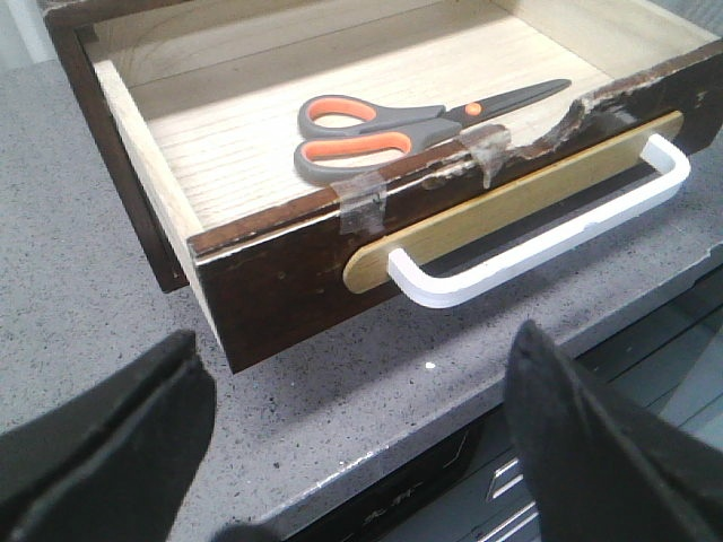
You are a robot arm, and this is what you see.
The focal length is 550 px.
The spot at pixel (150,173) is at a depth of 23.5 cm.
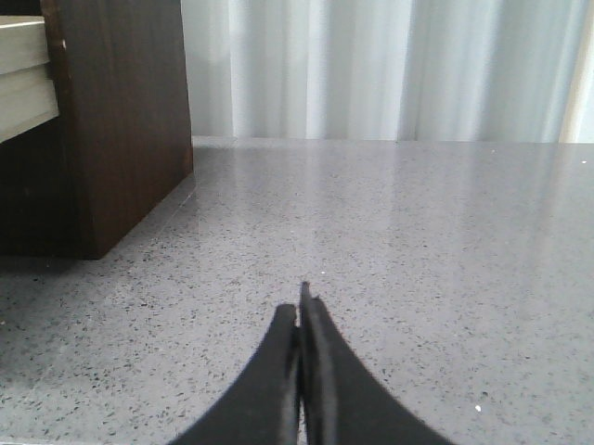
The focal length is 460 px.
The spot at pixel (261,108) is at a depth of 77.1 cm.
